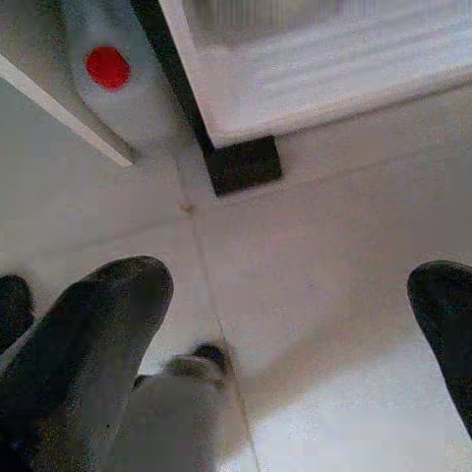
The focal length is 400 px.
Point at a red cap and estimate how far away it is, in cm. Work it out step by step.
Pixel: (108, 68)
Opposite edges: (93, 79), (122, 57)
Size in the image = sqrt((122 - 93)^2 + (79 - 57)^2) = 36 px
True size: about 4.1 cm
Distance = focal length * true size / size in the image = 400 * 4.1 / 36 = 45.6 cm
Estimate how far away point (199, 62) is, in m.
0.406
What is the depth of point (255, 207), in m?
0.632
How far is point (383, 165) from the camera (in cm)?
64.0
